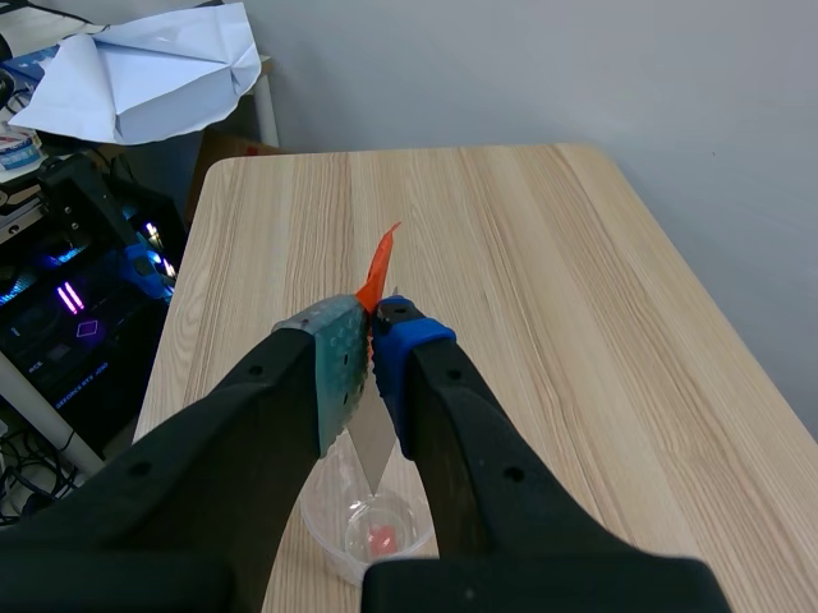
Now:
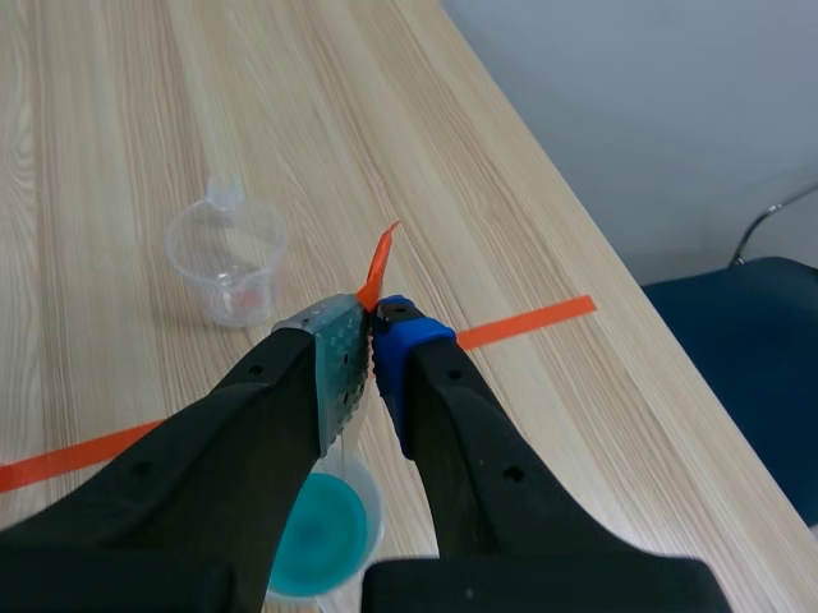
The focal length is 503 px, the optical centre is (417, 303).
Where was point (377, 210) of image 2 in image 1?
[548, 434]
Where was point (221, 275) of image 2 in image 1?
[356, 503]
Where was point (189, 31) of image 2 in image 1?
[367, 201]
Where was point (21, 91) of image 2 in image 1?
[206, 254]
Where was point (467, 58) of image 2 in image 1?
[659, 245]
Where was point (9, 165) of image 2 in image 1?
[176, 331]
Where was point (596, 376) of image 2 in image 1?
out of view
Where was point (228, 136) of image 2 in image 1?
hidden
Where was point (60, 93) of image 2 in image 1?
[238, 259]
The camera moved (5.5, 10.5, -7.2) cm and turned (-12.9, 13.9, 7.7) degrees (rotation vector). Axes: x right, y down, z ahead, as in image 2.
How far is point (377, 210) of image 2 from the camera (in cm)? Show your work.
In image 1: (548, 434)
Lens distortion: small
Corrected for the turn = (548, 434) rotated by (12.9, -13.9, -7.7) degrees = (429, 306)
Disparity in y = 306 - 210 = 96 px
Pixels from centre = 306 - 303 = 3 px
Depth = (focal length · move down - pixels from centre · move ahead) / disparity = (503 · 10.5 - 3 · (-7.2)) / 96 = (5281.5 - (-21.6)) / 96 = 5303.1 / 96 = 55.2 cm
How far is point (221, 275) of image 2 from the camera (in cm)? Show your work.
In image 1: (356, 503)
Lens distortion: small
Corrected for the turn = (356, 503) rotated by (12.9, -13.9, -7.7) degrees = (254, 402)
Disparity in y = 402 - 275 = 127 px
Pixels from centre = 402 - 303 = 99 px
Depth = (focal length · move down - pixels from centre · move ahead) / disparity = (503 · 10.5 - 99 · (-7.2)) / 127 = (5281.5 - (-712.8)) / 127 = 5994.3 / 127 = 47.2 cm
